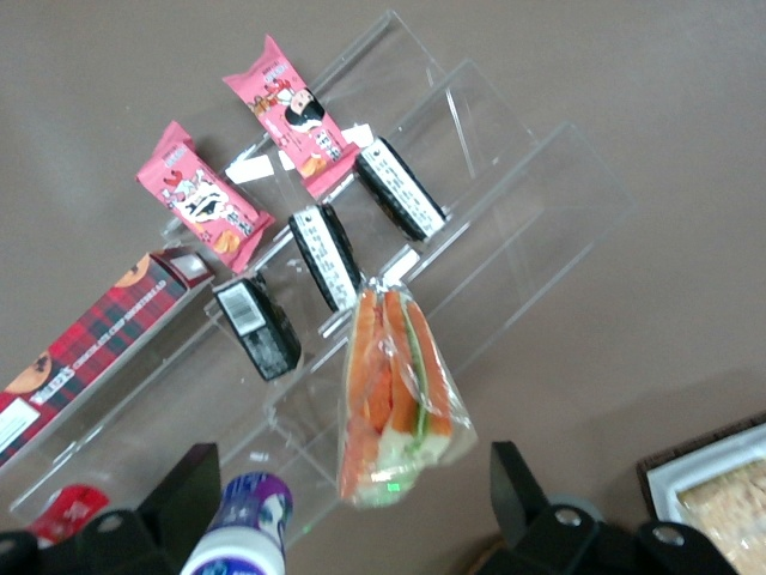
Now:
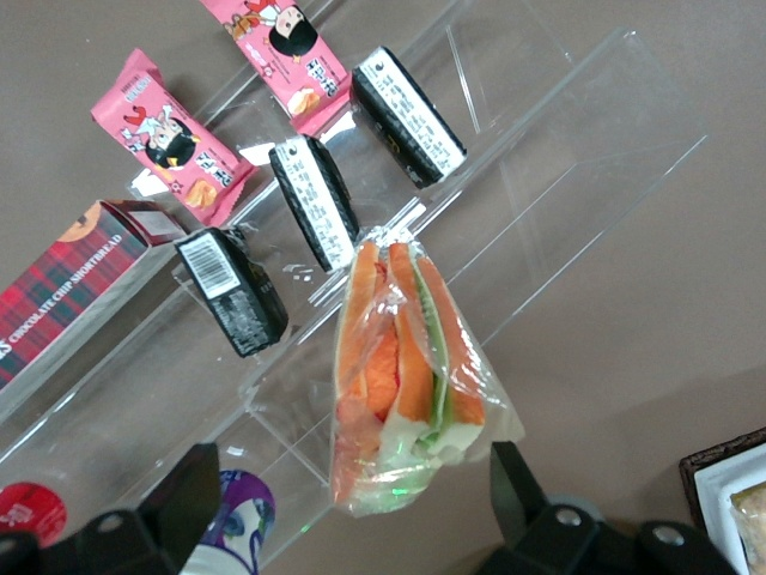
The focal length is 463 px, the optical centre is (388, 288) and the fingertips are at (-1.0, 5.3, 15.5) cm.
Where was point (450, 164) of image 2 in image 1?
[432, 227]
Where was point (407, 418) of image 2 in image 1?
[398, 431]
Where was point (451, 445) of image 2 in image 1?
[429, 451]
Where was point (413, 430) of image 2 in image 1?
[402, 440]
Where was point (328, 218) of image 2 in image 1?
[336, 270]
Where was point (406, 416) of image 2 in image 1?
[397, 430]
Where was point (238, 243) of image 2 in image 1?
[262, 289]
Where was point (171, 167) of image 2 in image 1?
[202, 220]
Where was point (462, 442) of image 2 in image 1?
[436, 449]
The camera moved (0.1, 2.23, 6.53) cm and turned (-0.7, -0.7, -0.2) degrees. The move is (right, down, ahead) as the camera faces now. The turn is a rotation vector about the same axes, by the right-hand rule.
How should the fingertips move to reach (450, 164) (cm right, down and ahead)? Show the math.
In image 1: (432, 227)
Lens distortion: small
Corrected for the turn = (432, 227) rotated by (0.7, 0.7, 0.2) degrees = (438, 221)
Disparity in y = 221 - 164 = 57 px
Pixels from centre = 221 - 288 = -67 px
Depth = (focal length * move down - pixels from centre * move ahead) / disparity = (463 * 2.23 - (-67) * 6.53) / 57 = (1032.49 - (-437.51)) / 57 = 1470 / 57 = 25.8 cm
Right of the camera = (x - centre x) * depth / focal length = (450 - 388) * 25.8 / 463 = 3.5 cm
Down from the camera = (y - centre y) * depth / focal length = (164 - 288) * 25.8 / 463 = -6.9 cm
From the fingertips = (right, down, depth) - fingertips = (3.5, -6.9, 25.8) - (-1.0, 5.3, 15.5) = (4.5, -12.2, 10.3) cm
Between the fingers? no
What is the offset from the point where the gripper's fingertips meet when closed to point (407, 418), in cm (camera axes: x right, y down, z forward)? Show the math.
In image 1: (398, 431)
Lens distortion: small
Corrected for the turn = (398, 431) rotated by (0.7, 0.7, 0.2) degrees = (403, 425)
Disparity in y = 425 - 418 = 7 px, too small to triangulate
Depth ~ 15.1 cm
Right of the camera = (x - centre x) * depth / focal length = (407 - 388) * 15.1 / 463 = 0.6 cm
Down from the camera = (y - centre y) * depth / focal length = (418 - 288) * 15.1 / 463 = 4.2 cm
From the fingertips = (right, down, depth) - fingertips = (0.6, 4.2, 15.1) - (-1.0, 5.3, 15.5) = (1.6, -1.1, -0.4) cm
Between the fingers? maybe
